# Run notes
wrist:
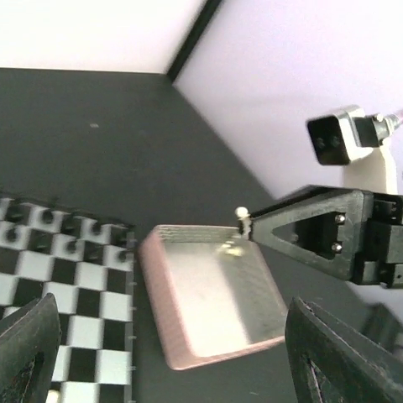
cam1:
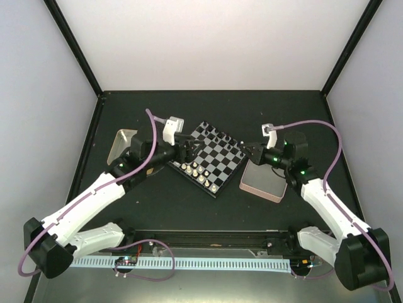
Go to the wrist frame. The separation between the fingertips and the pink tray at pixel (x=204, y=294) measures 15 in.
